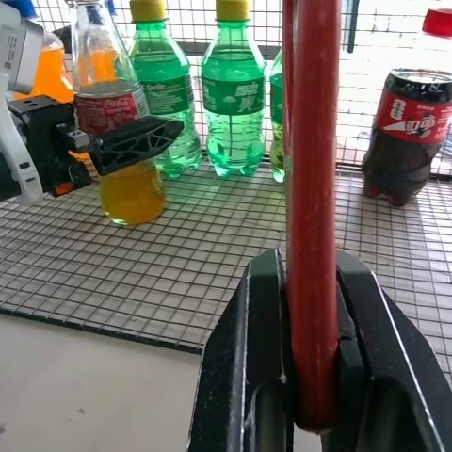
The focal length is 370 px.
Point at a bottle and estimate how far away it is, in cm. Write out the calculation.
Pixel: (233, 61)
Edges: (203, 88), (264, 88)
Size in pixels = 264 − 203 = 61 px
Real size ≈ 5.7 cm
Distance from the camera = focal length × real size ÷ size in pixels = 370 × 5.7 ÷ 61 = 34.6 cm
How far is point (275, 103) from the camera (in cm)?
33.8
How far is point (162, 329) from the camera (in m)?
0.235
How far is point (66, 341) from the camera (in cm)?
23.1
